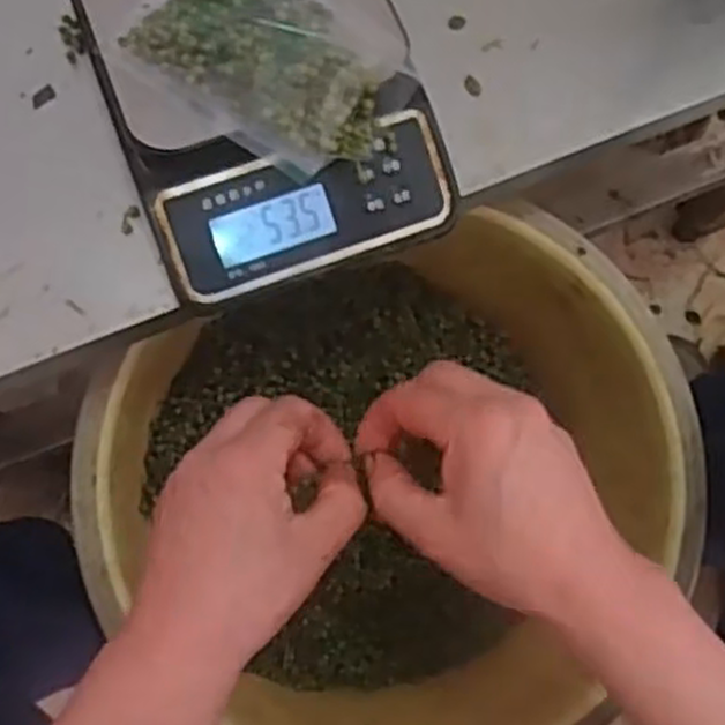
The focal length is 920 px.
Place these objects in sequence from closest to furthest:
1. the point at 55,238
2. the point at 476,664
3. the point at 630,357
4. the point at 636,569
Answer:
the point at 636,569, the point at 55,238, the point at 630,357, the point at 476,664

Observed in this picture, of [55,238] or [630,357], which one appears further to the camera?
[630,357]

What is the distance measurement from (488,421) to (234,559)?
114 millimetres

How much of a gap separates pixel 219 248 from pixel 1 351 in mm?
121

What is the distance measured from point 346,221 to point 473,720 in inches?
13.33

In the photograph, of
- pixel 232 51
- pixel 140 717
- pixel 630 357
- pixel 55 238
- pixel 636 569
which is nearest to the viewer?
pixel 140 717

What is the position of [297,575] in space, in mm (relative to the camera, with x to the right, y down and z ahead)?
(-26, 86, 371)

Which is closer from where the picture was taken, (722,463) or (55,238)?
(55,238)

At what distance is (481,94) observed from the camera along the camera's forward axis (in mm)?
514

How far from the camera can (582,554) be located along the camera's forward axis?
363 mm

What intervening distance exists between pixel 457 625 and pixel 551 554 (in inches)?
13.11

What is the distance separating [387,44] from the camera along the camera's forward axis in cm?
44.6

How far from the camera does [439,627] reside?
26.29 inches

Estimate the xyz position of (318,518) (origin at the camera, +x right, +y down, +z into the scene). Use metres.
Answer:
(-0.019, 0.066, 0.389)

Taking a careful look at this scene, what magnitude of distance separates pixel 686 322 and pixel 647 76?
51.5 centimetres

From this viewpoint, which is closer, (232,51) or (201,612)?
(201,612)

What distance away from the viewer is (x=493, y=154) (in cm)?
50.1

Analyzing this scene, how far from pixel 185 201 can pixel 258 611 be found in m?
0.20

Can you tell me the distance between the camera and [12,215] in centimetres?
47.1

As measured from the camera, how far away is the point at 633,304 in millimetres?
581

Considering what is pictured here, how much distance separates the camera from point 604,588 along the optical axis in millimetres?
355

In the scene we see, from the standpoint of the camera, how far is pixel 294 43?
1.409ft

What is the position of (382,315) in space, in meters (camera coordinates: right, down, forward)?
(0.014, -0.033, 0.644)
